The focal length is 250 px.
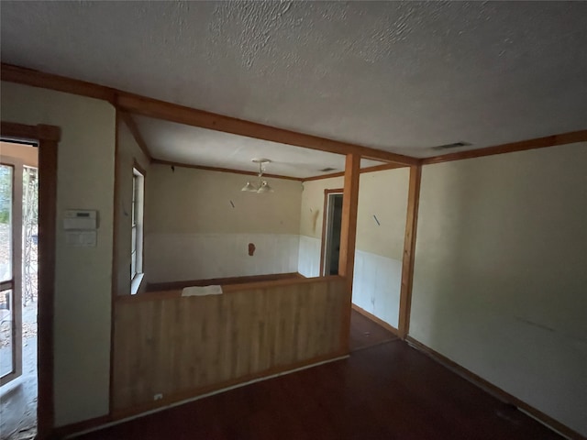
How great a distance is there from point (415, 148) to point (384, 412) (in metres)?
2.27

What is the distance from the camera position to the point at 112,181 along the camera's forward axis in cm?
153

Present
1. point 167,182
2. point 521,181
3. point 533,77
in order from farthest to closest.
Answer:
point 167,182 > point 521,181 > point 533,77

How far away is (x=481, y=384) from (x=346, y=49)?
2905 millimetres

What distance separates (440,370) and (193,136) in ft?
10.9

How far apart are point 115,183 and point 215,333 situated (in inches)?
50.8

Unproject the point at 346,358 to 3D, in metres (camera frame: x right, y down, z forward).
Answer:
(0.54, 1.42, 2.52)

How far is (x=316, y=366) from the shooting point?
2359 mm

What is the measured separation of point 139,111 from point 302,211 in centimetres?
391

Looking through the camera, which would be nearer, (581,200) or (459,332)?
(581,200)

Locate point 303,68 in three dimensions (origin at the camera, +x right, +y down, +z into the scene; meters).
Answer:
(0.05, -0.71, 1.16)

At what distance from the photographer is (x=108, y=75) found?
1.33 meters

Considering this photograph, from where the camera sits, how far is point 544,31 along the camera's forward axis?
0.86m

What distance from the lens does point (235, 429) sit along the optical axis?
165cm

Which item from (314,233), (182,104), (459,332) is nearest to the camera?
(182,104)

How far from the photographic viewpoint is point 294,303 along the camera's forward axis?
7.39ft

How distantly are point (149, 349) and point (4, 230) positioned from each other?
4.72 ft

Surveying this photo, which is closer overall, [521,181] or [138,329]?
[138,329]

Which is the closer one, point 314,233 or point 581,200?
point 581,200

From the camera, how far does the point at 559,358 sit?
1799 mm

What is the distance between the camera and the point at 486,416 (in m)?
1.88

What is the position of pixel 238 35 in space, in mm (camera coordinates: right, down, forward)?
(-212, -720, 959)

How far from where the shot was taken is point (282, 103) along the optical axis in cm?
156
